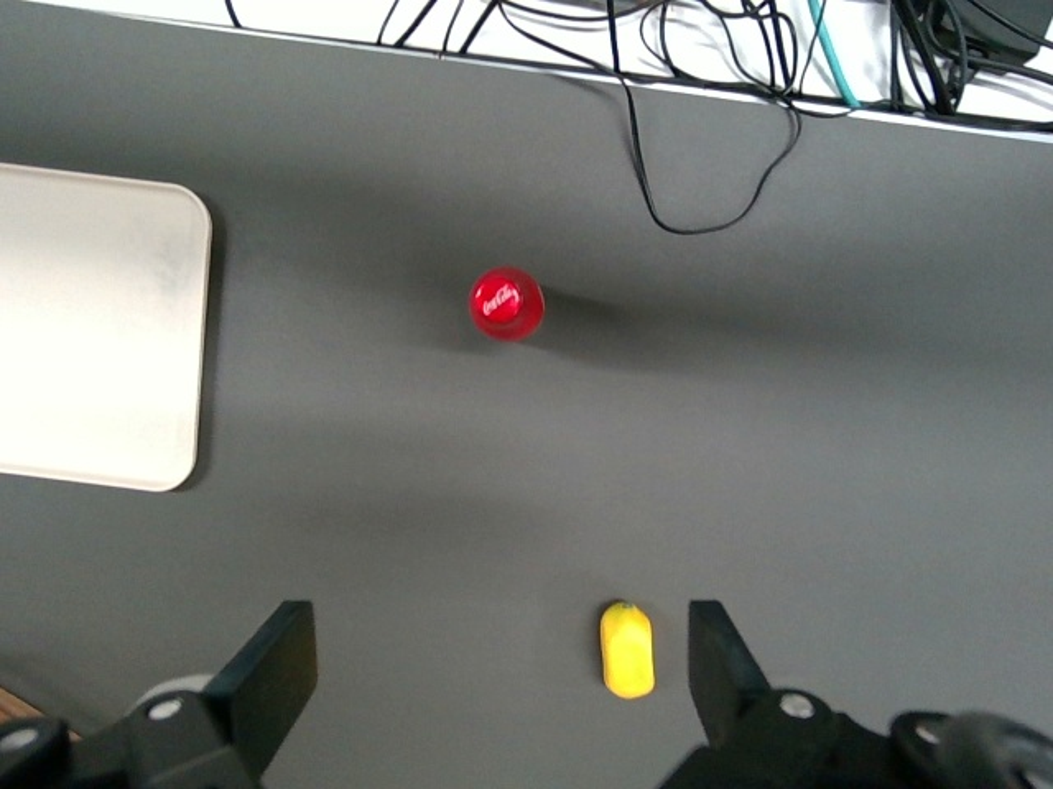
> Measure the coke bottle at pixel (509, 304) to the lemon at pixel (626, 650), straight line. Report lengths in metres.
0.325
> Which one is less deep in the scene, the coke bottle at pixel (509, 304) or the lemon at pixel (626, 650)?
coke bottle
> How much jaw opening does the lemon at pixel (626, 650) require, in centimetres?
4.4
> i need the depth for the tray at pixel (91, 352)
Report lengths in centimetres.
55.3
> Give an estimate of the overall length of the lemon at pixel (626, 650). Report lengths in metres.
0.081
